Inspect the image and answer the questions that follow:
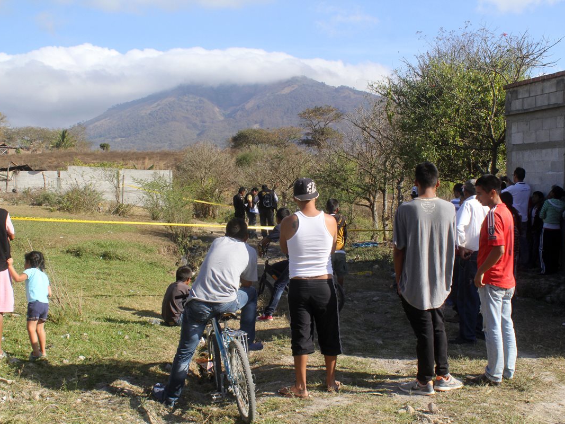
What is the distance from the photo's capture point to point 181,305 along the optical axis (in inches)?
289

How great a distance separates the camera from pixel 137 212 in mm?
20613

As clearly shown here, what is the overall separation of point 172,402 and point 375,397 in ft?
5.52

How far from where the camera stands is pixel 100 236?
44.6 ft

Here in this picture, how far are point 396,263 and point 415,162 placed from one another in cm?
1038

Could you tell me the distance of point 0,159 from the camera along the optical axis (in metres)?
46.6

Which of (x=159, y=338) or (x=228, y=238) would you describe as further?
(x=159, y=338)

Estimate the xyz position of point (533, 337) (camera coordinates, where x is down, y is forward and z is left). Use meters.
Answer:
(1.52, 6.67, -3.03)

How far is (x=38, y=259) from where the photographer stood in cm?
553

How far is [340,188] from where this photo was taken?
56.7ft

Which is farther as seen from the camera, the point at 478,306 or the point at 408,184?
the point at 408,184

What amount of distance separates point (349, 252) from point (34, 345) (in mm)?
9561

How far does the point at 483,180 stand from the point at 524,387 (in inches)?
70.9

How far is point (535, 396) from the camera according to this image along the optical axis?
178 inches

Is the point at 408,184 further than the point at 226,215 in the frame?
No

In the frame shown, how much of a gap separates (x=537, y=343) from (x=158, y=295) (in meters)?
5.91

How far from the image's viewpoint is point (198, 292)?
4493 millimetres

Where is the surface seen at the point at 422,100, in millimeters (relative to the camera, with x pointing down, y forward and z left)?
(-2821, 13978, -3551)

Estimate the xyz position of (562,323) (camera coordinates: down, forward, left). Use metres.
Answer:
(1.48, 7.37, -3.72)

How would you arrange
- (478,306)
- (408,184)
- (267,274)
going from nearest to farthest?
1. (478,306)
2. (267,274)
3. (408,184)

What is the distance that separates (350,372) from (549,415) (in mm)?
1782

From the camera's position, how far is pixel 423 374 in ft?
14.8

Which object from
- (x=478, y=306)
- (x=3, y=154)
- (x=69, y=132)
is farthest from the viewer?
(x=69, y=132)
